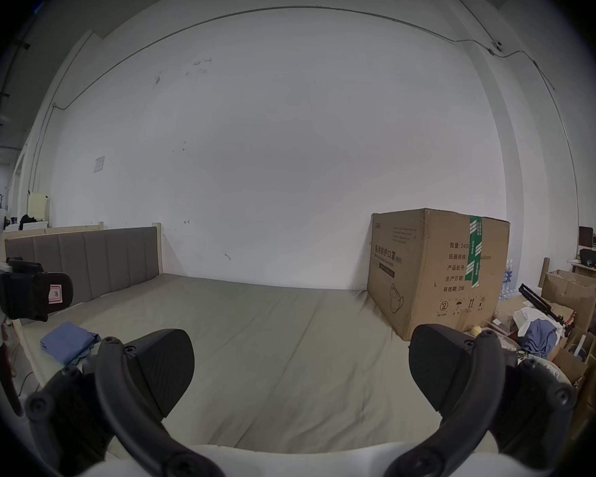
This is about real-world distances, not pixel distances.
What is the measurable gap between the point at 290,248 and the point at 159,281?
2.989ft

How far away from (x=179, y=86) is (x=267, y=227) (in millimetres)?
1509

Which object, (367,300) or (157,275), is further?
(157,275)

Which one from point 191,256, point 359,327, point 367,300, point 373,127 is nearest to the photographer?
point 359,327

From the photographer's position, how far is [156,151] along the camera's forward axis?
46.55 inches

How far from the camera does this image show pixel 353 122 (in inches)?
43.71

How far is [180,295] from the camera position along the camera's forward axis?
0.900m

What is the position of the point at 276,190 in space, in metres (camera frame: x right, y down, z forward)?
(-0.132, -0.298, 1.178)

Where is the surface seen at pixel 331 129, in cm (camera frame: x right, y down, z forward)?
(21.7, -70.9, 112.5)

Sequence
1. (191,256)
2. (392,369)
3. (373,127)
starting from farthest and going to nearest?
(191,256)
(373,127)
(392,369)

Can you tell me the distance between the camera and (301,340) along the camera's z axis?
618mm

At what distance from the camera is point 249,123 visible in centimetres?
114.5

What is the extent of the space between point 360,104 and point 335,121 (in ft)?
0.824

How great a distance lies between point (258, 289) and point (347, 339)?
2.122ft

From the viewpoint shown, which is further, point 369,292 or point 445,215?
point 369,292

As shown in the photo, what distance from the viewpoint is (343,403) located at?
0.340m

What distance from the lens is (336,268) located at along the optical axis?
1200 mm

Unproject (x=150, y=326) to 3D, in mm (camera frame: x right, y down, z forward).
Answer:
(-563, 338, 550)

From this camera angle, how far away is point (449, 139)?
1.060m

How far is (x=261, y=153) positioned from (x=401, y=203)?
96.7 centimetres

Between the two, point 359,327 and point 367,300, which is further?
point 367,300

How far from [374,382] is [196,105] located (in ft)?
6.212

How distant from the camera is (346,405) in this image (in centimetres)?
33.5
